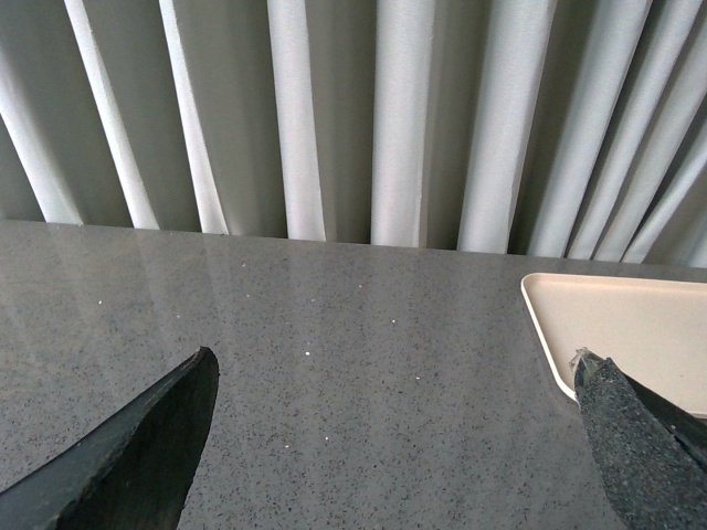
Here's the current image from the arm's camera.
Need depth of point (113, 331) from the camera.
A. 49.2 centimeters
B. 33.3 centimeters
A
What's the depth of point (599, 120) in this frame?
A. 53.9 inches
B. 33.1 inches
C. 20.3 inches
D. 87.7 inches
C
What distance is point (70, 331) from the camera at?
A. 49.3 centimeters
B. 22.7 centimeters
A
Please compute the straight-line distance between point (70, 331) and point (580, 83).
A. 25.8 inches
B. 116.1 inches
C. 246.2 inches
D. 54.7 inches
A
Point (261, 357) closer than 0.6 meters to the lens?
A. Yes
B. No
A
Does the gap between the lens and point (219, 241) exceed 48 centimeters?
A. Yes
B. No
A
